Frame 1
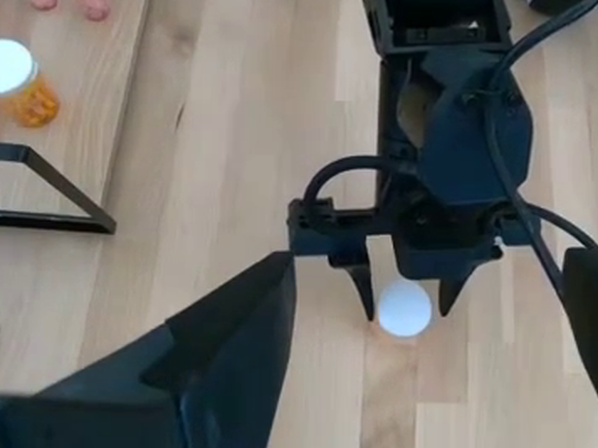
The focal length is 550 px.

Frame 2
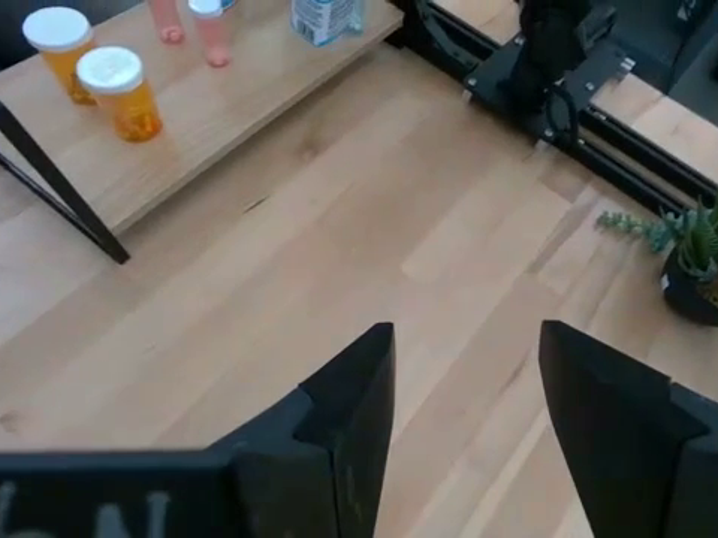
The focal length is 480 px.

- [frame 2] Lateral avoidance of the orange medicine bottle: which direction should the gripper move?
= right
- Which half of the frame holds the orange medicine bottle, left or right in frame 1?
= left
